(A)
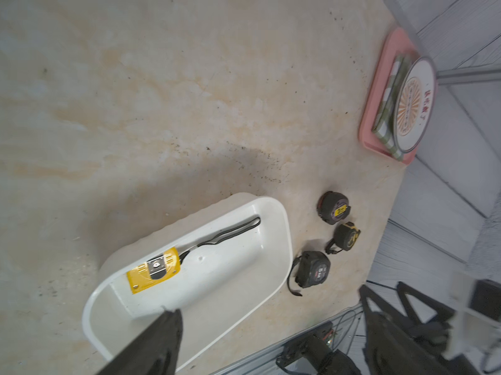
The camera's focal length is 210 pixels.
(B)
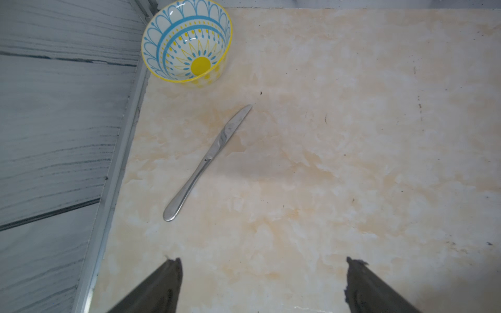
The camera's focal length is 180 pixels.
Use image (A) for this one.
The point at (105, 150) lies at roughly 22.3 cm from the camera.
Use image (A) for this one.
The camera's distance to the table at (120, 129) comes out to 22.5 cm.
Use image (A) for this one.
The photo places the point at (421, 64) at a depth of 44.4 cm.
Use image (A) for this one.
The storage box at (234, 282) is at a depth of 34.3 cm.
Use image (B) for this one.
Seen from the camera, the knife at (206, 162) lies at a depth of 23.6 cm.
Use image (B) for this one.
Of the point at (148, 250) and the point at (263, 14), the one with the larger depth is the point at (263, 14).
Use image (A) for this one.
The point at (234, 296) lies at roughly 32.6 cm from the camera.
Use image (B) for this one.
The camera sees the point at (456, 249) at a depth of 19.6 cm.
